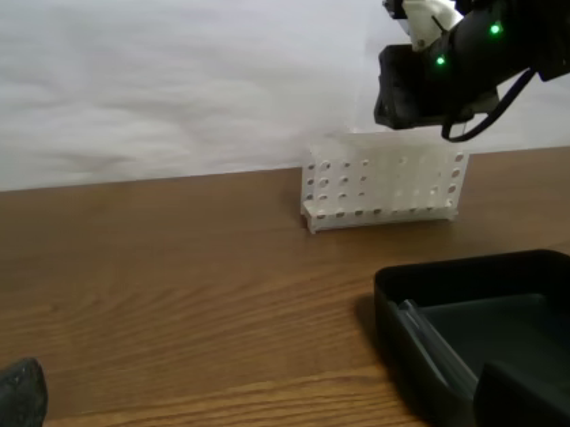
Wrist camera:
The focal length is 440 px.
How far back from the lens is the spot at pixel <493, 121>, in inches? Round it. Roughly 15 inches from the viewpoint.
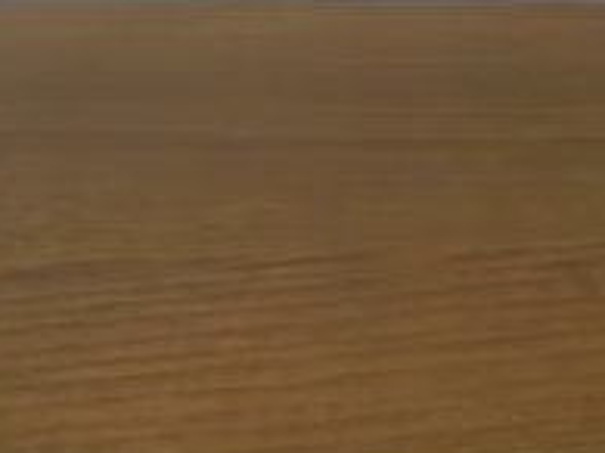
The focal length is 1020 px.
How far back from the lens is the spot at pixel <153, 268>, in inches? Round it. Roughly 16 inches from the viewpoint.
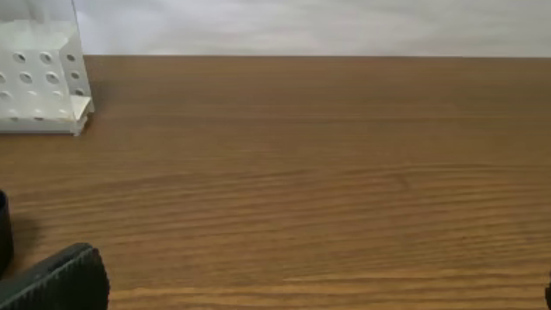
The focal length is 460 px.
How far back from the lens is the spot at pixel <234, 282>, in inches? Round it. Roughly 12 inches from the viewpoint.
